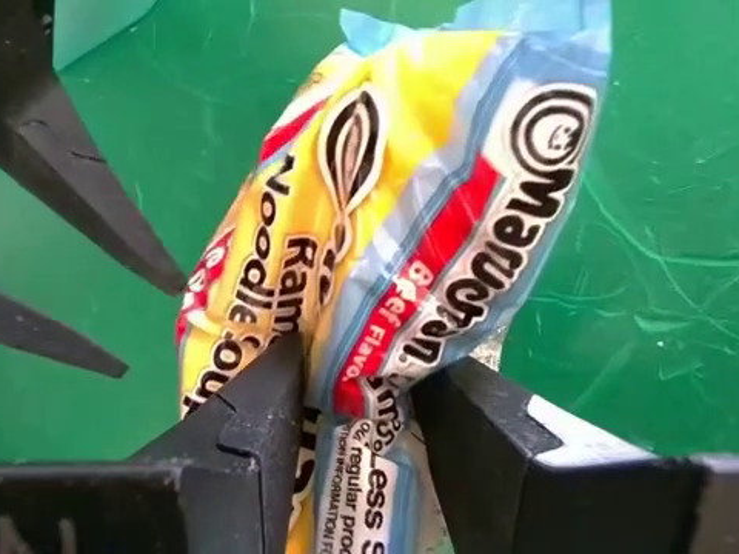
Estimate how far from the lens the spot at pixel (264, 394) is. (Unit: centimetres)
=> 7.4 cm
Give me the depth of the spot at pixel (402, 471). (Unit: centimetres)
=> 9.1 cm
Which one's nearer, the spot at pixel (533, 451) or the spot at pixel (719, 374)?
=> the spot at pixel (533, 451)
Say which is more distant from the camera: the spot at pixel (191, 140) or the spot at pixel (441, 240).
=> the spot at pixel (191, 140)
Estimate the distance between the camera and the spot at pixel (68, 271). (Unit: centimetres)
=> 23.0 cm
